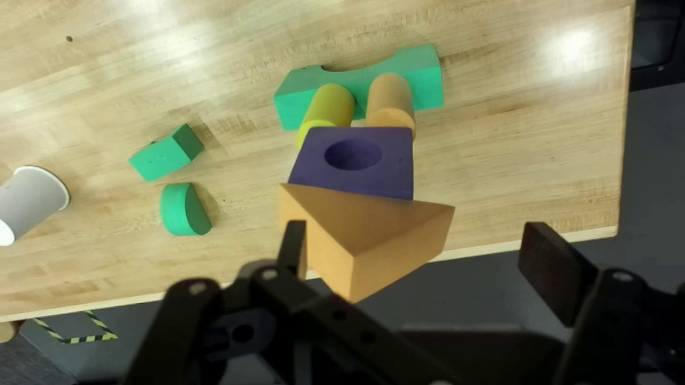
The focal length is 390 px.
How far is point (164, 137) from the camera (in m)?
0.456
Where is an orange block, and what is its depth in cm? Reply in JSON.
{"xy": [377, 236], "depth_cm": 19.7}
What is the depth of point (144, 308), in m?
2.385
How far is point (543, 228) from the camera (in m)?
0.149
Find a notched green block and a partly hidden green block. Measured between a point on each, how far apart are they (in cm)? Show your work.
Notched green block: at (415, 62), depth ~ 35.0 cm
Partly hidden green block: at (169, 153), depth ~ 45.7 cm
Difference across the image ~ 27.5 cm
Depth difference = 45.7 - 35.0 = 10.7 cm
Straight-line distance = sqrt(difference across the image**2 + depth difference**2) = sqrt(27.5**2 + 10.7**2) = 29.5 cm
